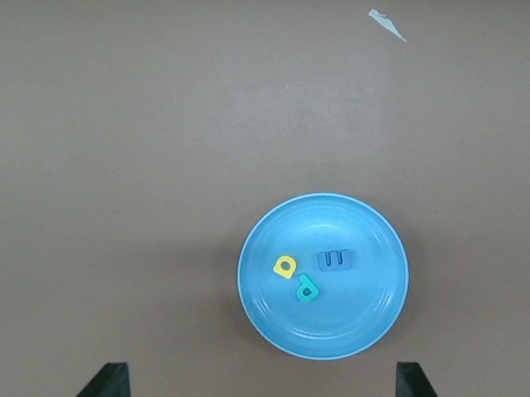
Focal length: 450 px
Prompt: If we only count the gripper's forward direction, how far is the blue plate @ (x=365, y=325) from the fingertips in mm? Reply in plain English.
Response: Roughly 363 millimetres ahead of the tips.

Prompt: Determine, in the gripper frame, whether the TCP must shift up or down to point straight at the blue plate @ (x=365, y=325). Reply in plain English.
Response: It's down in the gripper's frame.

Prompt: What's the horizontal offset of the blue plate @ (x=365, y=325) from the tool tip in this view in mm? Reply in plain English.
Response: Should be 96 millimetres right.

